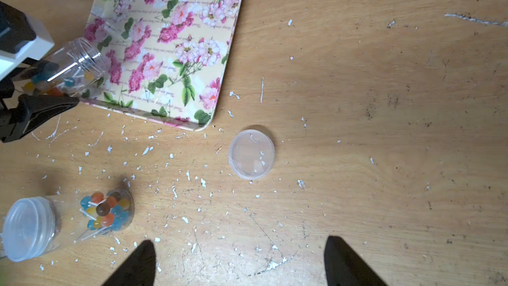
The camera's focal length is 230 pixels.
1. Would a small pan to the right move the lid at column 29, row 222 closer to the edge of the picture?
yes
2. If the photo were rotated 180 degrees, which side would the lid end up on, right or left?
right
3. Swiping the jar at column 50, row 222 toward the gripper: right or left, from the camera's view?
right
